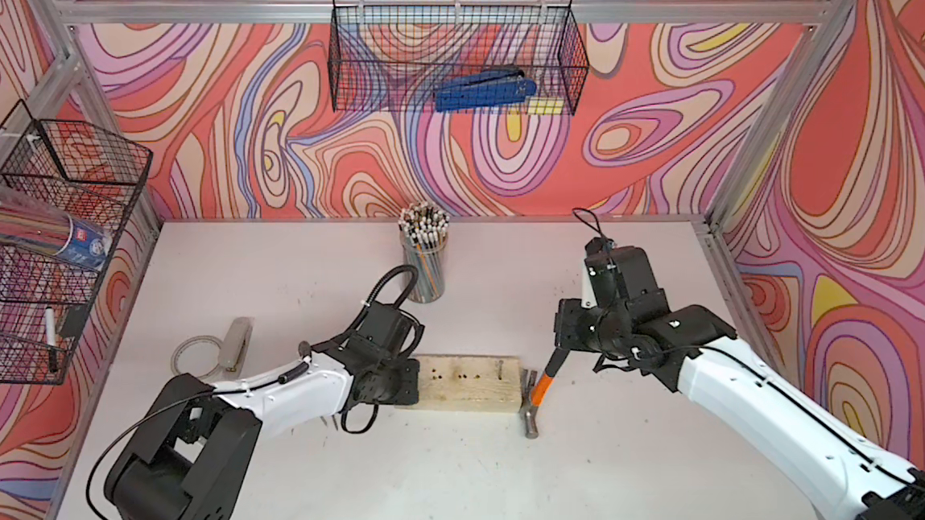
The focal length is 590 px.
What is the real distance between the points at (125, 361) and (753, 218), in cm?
120.2
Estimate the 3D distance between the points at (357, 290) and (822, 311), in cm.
78.3
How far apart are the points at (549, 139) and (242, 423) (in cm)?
85.6
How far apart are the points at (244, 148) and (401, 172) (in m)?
0.308
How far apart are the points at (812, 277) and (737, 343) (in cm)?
55.0
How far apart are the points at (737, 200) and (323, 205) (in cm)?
85.1
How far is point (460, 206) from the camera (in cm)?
125.6
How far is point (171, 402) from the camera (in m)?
0.499
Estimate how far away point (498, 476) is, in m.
0.895
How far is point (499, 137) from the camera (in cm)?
112.9
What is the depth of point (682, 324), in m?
0.586
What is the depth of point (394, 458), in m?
0.915
